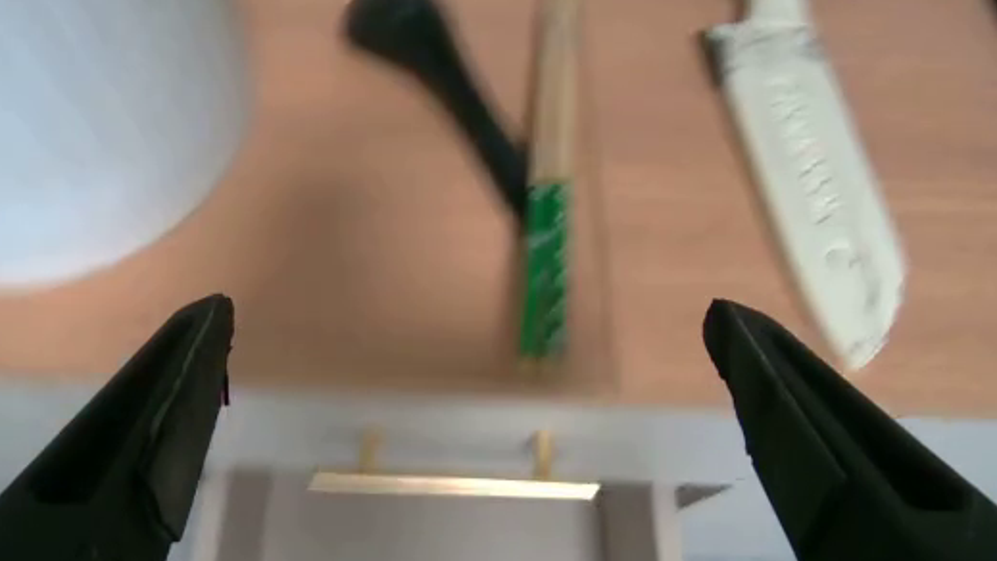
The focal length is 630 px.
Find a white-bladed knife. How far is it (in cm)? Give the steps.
Position in the image: (832, 221)
Opposite edges: (762, 194), (864, 155)
Apparent size = sqrt((864 - 762)**2 + (194 - 155)**2) = 109 px
Actual size ~ 4.2 cm
Distance = focal length * actual size / apparent size = 630 * 4.2 / 109 = 24.3 cm
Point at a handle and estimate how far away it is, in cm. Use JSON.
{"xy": [396, 24], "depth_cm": 25.5}
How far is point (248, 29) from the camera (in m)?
0.292
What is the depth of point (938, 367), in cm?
23.5
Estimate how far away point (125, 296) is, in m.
0.240
